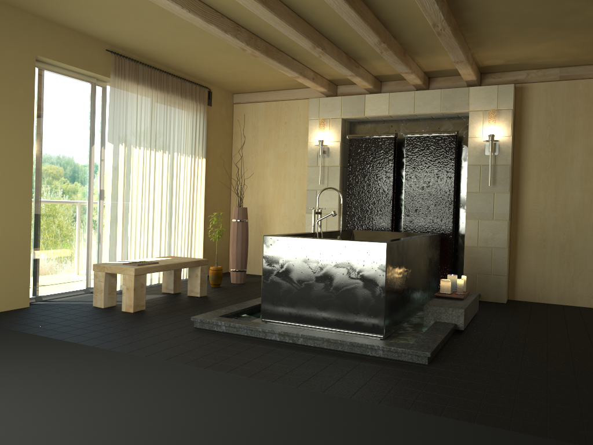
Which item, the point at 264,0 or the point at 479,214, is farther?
the point at 479,214

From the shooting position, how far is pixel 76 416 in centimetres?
236

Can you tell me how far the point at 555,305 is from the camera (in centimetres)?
567

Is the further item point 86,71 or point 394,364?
point 86,71

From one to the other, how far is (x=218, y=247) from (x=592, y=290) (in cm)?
474

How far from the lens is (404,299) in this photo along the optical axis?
436 centimetres

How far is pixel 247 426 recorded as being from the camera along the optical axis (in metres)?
2.30

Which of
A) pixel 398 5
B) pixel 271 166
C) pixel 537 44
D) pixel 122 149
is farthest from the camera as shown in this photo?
pixel 271 166

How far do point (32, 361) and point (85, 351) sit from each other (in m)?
0.34

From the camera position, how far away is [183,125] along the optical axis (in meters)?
6.57

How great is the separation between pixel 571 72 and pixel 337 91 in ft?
9.10

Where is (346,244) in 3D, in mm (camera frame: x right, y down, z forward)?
(388, 233, 3974)

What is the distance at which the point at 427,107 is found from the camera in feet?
19.9

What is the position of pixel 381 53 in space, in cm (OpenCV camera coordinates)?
(82, -156, 497)

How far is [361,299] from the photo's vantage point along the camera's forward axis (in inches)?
154

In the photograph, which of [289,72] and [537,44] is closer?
[537,44]

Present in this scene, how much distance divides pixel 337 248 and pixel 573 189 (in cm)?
327

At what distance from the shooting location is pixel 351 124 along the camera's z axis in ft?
22.3

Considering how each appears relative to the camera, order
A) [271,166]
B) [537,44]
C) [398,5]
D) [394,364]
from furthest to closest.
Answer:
[271,166] → [537,44] → [398,5] → [394,364]

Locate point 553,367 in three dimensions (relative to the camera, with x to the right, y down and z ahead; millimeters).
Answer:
(1684, 996, 3359)

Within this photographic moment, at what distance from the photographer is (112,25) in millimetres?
4857

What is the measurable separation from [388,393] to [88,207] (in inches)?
157

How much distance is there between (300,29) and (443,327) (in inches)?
110
